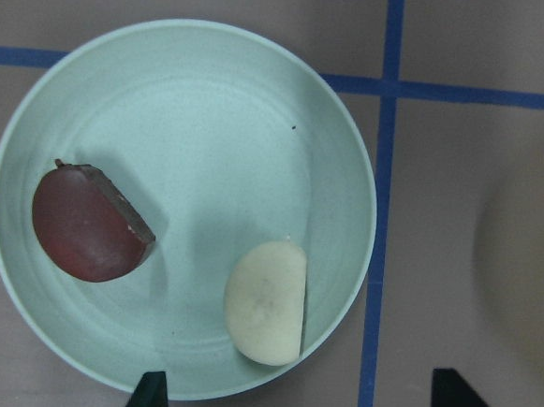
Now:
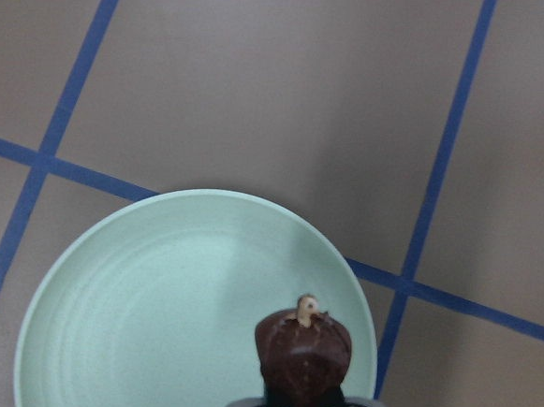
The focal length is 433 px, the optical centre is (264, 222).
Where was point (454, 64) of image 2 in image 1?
out of view
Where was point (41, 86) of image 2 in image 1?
out of view
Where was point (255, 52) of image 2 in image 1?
out of view
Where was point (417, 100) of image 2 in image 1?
out of view
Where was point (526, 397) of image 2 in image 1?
out of view
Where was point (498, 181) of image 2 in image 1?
out of view
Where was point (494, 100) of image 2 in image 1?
out of view
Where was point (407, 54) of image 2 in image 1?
out of view
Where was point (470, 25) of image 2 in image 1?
out of view
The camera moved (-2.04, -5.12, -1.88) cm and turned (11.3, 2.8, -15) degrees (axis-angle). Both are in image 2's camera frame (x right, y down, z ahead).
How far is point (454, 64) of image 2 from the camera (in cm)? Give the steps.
Same point in image 1: out of view, so can't triangulate
Estimated depth ≈ 31.5 cm
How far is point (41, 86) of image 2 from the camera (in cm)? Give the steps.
Same point in image 1: out of view, so can't triangulate
Estimated depth ≈ 26.7 cm
